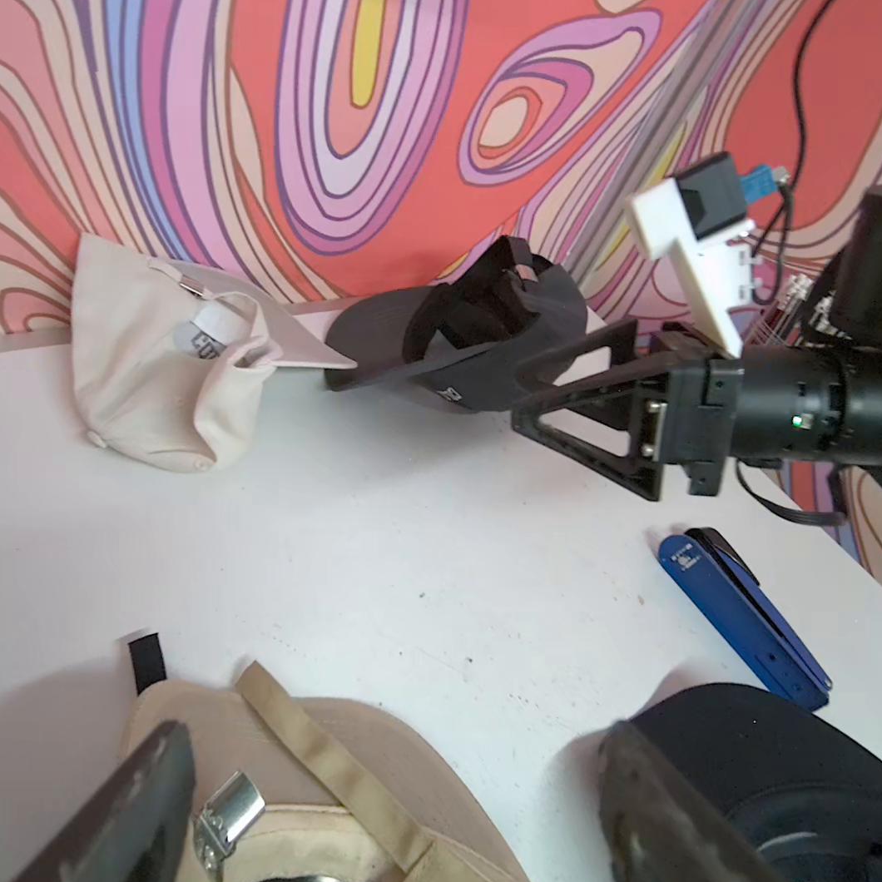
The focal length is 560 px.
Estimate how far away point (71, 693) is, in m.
0.29
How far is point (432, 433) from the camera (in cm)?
52.1
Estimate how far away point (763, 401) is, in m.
0.27
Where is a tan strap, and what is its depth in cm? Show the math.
Pixel: (315, 748)
Endpoints: (244, 671), (420, 856)
Apparent size = √((420 - 244)² + (856 - 671)²) = 255 px
Actual size ≈ 12.6 cm
Distance from the camera = focal length × actual size / apparent size = 560 × 12.6 / 255 = 27.7 cm
